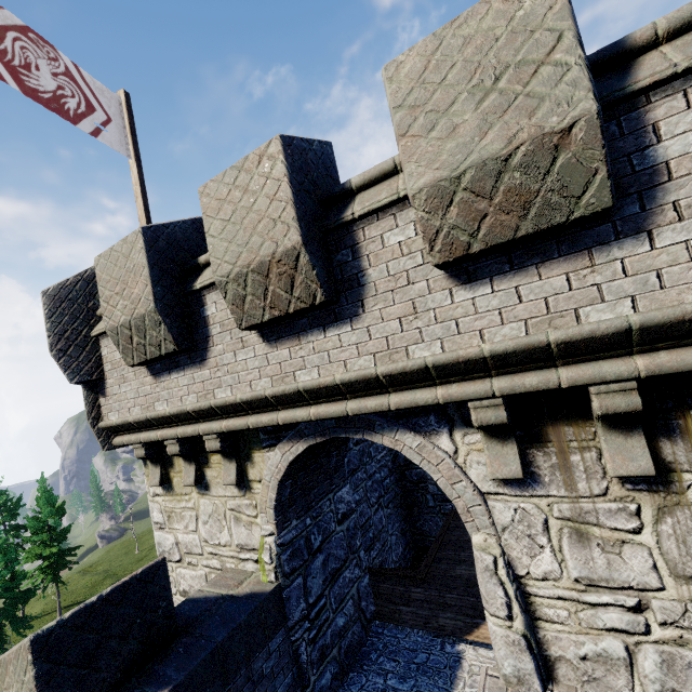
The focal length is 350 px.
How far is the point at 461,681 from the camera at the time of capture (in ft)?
17.1

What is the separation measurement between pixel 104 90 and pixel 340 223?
6.98 metres

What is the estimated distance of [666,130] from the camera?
8.24ft

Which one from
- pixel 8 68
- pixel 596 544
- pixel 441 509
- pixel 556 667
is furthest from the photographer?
pixel 441 509

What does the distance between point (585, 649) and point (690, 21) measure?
5277mm

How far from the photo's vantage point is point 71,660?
3.40 metres

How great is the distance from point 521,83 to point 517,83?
0.03m

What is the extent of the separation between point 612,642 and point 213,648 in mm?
4133

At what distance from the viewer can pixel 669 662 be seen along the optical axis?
9.87 feet

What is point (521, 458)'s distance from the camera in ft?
11.5

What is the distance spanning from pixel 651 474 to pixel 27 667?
229 inches

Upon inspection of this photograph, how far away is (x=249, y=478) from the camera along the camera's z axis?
5395 mm

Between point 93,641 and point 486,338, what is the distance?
5.00m

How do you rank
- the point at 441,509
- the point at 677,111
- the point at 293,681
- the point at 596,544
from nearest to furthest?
1. the point at 677,111
2. the point at 596,544
3. the point at 293,681
4. the point at 441,509

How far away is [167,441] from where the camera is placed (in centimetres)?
577

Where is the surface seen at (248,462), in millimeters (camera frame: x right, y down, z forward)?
(-1525, 1811, 5391)

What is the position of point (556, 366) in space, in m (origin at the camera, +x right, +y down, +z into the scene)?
(1.84, 0.18, 3.03)

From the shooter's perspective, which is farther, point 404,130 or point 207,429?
point 207,429

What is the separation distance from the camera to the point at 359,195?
3803 mm

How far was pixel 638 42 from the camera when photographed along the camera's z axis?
2582 millimetres

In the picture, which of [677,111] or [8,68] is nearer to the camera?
[677,111]

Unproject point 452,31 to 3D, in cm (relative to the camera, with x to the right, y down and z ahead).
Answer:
(84, -248, 273)

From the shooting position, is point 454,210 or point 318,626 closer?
point 454,210
